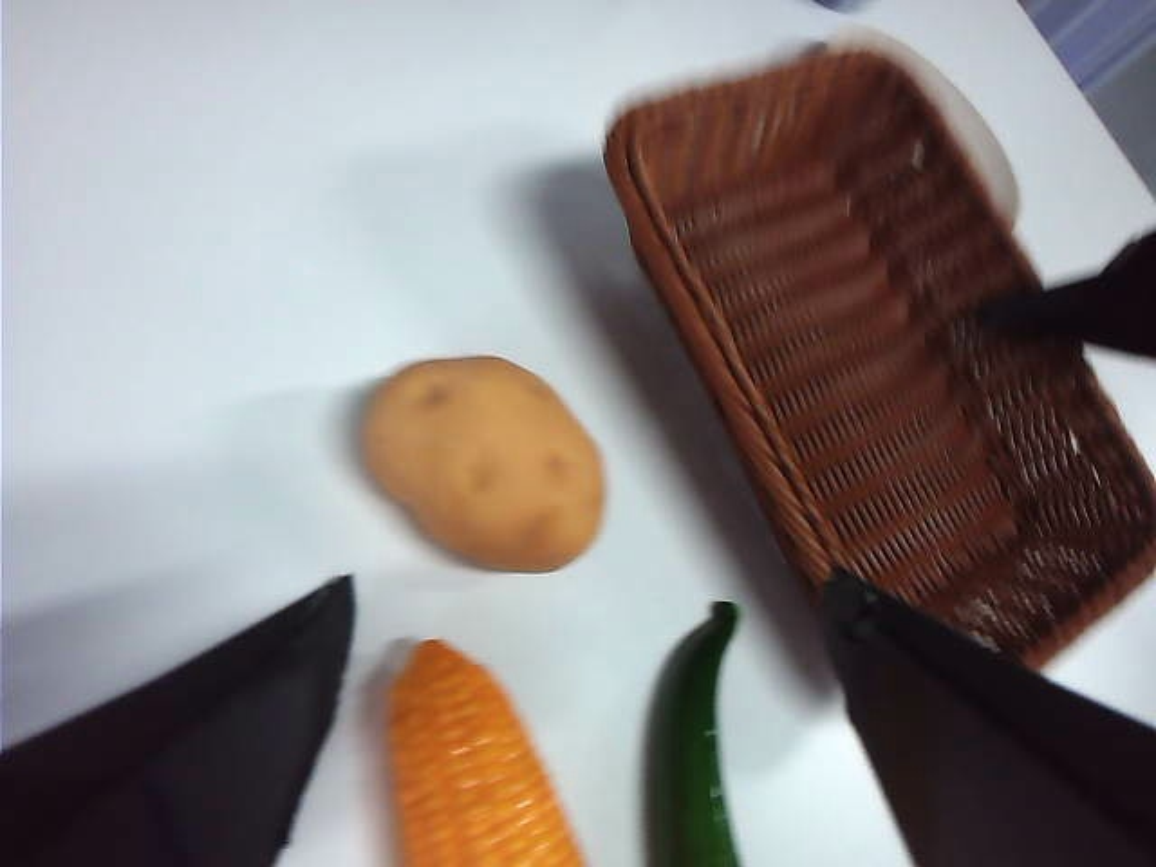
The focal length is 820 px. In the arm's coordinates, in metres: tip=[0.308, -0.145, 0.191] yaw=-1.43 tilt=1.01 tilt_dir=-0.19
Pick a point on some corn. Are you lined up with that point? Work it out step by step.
Corn: pixel (474, 768)
Where the gripper would land if lowered straight down: (342, 781)
Error right in the image ≈ 0.024 m
Error up in the image ≈ -0.003 m
Image right, in the arm's axes = (cos(yaw), sin(yaw)) = (cos(-1.43), sin(-1.43)) = (0.140, -0.990)
Image up, in the arm's axes = (-sin(yaw), cos(yaw)) = (0.990, 0.140)
Move = error right · image right + error up · image up = 0.024 · (0.140, -0.990) + (-0.003) · (0.990, 0.140) = (0.000, -0.024) m
Target = tip + move = (0.308, -0.145) + (0.000, -0.024) = (0.308, -0.169) m
Length of the move = √(0.000² + (-0.024)²) = 0.024 m
Lined up (within 0.02 m)? 0.024 ≥ 0.02, so no
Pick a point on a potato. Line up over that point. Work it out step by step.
Potato: pixel (484, 463)
Where the gripper would land if lowered straight down: (342, 781)
Error right in the image ≈ 0.015 m
Error up in the image ≈ 0.087 m
Image right, in the arm's axes = (cos(yaw), sin(yaw)) = (cos(-1.43), sin(-1.43)) = (0.140, -0.990)
Image up, in the arm's axes = (-sin(yaw), cos(yaw)) = (0.990, 0.140)
Move = error right · image right + error up · image up = 0.015 · (0.140, -0.990) + 0.087 · (0.990, 0.140) = (0.088, -0.003) m
Target = tip + move = (0.308, -0.145) + (0.088, -0.003) = (0.396, -0.148) m
Length of the move = √(0.088² + (-0.003)²) = 0.088 m
Lined up before moving (within 0.02 m)? 0.088 ≥ 0.02, so no
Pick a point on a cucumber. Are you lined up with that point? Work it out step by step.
Cucumber: pixel (690, 761)
Where the gripper would land if lowered straight down: (342, 781)
Error right in the image ≈ 0.109 m
Error up in the image ≈ 0.009 m
Image right, in the arm's axes = (cos(yaw), sin(yaw)) = (cos(-1.43), sin(-1.43)) = (0.140, -0.990)
Image up, in the arm's axes = (-sin(yaw), cos(yaw)) = (0.990, 0.140)
Move = error right · image right + error up · image up = 0.109 · (0.140, -0.990) + 0.009 · (0.990, 0.140) = (0.024, -0.107) m
Target = tip + move = (0.308, -0.145) + (0.024, -0.107) = (0.332, -0.252) m
Length of the move = √(0.024² + (-0.107)²) = 0.110 m
Lined up (within 0.02 m)? 0.110 ≥ 0.02, so no
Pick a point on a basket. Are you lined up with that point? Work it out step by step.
Basket: pixel (885, 345)
Where the gripper would land if lowered straight down: (342, 781)
Error right in the image ≈ 0.226 m
Error up in the image ≈ 0.214 m
Image right, in the arm's axes = (cos(yaw), sin(yaw)) = (cos(-1.43), sin(-1.43)) = (0.140, -0.990)
Image up, in the arm's axes = (-sin(yaw), cos(yaw)) = (0.990, 0.140)
Move = error right · image right + error up · image up = 0.226 · (0.140, -0.990) + 0.214 · (0.990, 0.140) = (0.243, -0.194) m
Target = tip + move = (0.308, -0.145) + (0.243, -0.194) = (0.551, -0.339) m
Length of the move = √(0.243² + (-0.194)²) = 0.311 m
Lined up (within 0.02 m)? 0.311 ≥ 0.02, so no
